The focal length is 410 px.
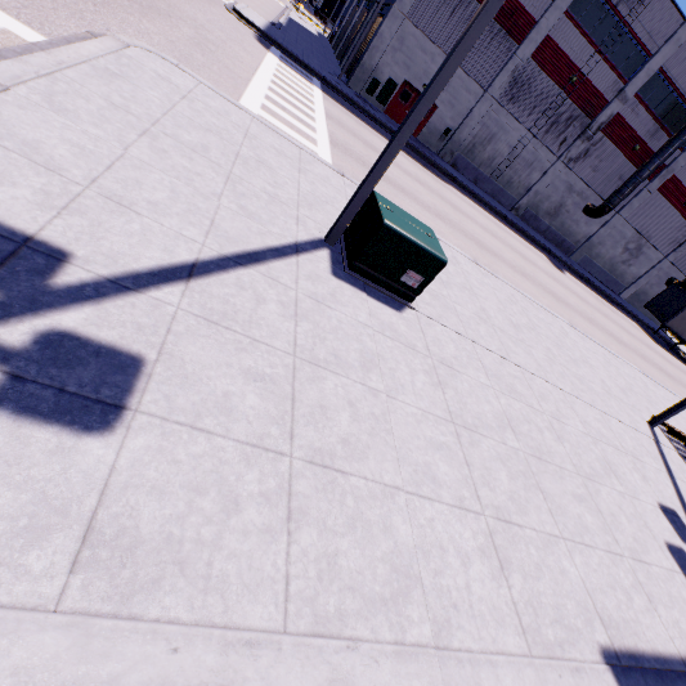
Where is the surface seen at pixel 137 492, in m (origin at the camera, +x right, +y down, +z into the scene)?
(-1.29, 0.93, 2.63)

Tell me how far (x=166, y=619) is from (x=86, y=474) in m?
0.96

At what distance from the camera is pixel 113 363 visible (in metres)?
3.15

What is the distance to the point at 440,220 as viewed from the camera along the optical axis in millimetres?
15383

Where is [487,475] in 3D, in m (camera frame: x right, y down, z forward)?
(1.77, 1.62, 5.03)

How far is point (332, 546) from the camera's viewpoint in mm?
3152

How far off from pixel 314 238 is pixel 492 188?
29.7 meters

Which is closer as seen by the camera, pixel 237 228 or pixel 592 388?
pixel 237 228

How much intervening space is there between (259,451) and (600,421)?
28.4 feet

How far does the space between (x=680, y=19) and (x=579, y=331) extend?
2617 centimetres

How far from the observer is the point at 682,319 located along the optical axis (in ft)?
106

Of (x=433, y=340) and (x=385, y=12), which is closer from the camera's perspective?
(x=433, y=340)

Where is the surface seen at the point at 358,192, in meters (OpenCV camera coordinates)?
(0.25, -2.39, 6.48)

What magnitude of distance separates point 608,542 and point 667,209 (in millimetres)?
39592

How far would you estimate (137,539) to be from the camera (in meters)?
2.46

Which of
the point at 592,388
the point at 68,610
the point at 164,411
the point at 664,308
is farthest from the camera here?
the point at 664,308

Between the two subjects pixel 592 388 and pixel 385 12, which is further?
pixel 385 12

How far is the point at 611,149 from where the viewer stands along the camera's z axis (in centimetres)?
3044

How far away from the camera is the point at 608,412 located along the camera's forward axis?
9.85 m

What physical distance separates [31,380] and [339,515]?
2.39 metres

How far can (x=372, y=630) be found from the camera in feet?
9.46

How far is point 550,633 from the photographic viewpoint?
151 inches

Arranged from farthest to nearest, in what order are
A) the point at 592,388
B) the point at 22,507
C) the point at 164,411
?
the point at 592,388
the point at 164,411
the point at 22,507
